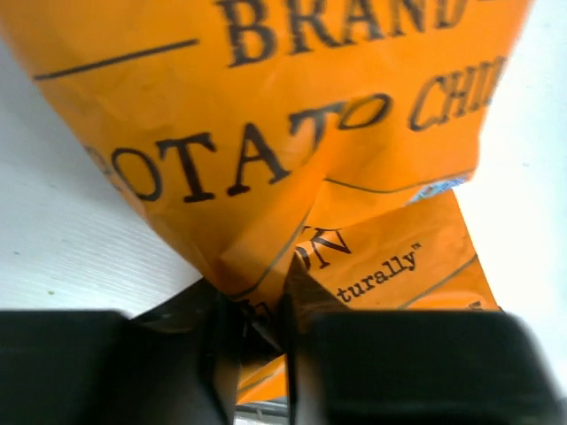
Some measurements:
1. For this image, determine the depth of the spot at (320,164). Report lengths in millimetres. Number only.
77
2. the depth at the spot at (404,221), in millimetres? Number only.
157
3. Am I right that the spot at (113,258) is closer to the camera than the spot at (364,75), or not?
Nope
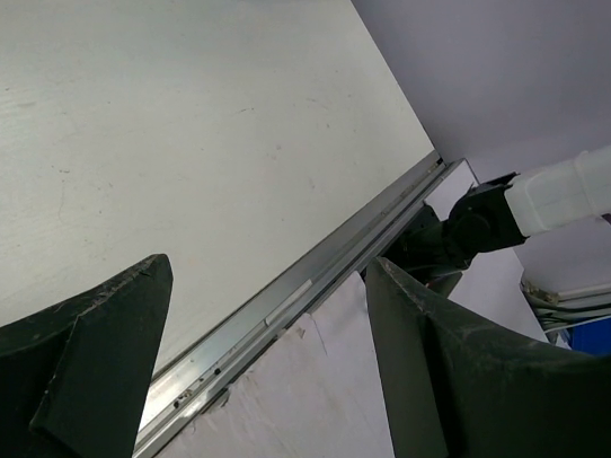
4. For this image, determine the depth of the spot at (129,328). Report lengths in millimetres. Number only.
109
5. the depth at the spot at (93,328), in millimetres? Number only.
90
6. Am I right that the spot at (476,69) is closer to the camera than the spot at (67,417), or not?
Nope
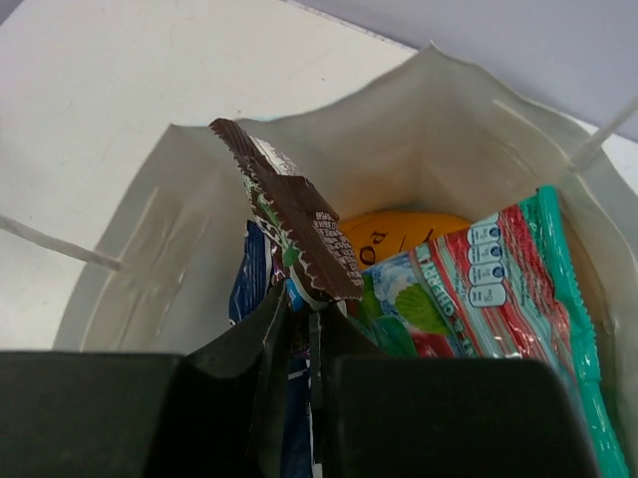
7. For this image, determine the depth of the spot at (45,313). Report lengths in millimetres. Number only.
465
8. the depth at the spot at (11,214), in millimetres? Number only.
524
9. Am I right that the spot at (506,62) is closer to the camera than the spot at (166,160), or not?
Nope
